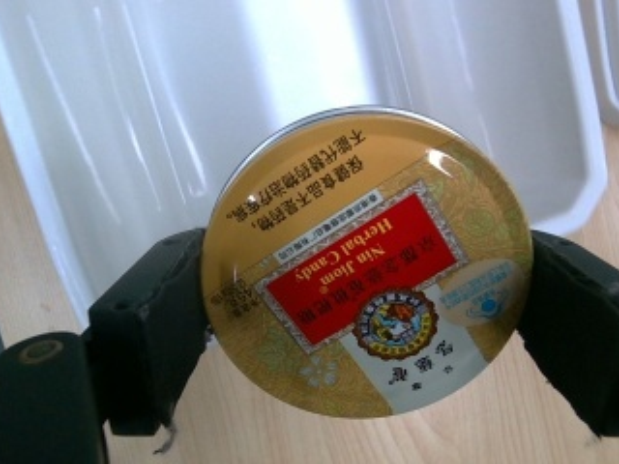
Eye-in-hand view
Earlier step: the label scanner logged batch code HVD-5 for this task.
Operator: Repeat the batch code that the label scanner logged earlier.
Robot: The logged batch code was HVD-5.
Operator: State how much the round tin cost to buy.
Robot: I can't tell what the tin cost from this photo.
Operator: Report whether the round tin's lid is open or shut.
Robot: The tin's lid is shut.
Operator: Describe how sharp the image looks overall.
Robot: Slightly soft and grainy.
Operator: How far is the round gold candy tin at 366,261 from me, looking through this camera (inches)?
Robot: 3 inches
